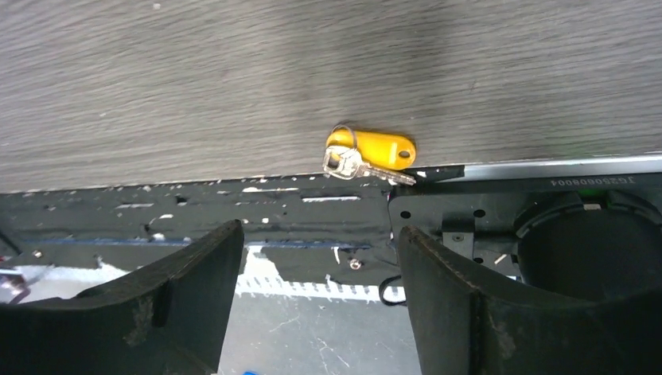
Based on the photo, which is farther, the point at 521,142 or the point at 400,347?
the point at 400,347

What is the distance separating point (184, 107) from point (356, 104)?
10.3cm

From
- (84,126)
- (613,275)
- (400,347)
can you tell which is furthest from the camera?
(400,347)

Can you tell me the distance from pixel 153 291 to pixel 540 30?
0.538 feet

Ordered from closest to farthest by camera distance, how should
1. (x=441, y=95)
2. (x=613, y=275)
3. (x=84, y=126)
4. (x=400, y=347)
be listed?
1. (x=613, y=275)
2. (x=441, y=95)
3. (x=84, y=126)
4. (x=400, y=347)

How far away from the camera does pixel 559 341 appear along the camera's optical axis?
52 mm

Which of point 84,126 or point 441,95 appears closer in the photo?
point 441,95

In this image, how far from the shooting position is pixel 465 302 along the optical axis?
0.255 feet

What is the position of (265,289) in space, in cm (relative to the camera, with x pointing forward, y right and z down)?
(30.8, -5.9, 9.2)

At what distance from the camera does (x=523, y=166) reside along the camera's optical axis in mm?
178

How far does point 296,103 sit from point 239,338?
1.016ft

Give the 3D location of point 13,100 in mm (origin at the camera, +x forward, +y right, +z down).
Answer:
(231, -218, -60)

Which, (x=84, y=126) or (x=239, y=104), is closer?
(x=239, y=104)

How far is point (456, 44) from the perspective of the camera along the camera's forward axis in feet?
0.490

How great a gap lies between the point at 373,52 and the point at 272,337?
31.8 cm

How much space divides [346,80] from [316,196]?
0.267 ft

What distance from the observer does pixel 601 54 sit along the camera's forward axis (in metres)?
0.140

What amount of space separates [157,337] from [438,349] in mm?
73

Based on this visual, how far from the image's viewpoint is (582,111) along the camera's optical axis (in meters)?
0.155

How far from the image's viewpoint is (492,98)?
0.526ft

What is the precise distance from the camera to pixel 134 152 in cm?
23.6

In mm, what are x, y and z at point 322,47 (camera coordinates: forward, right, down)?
(163, -4, -66)

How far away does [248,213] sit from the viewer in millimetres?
250
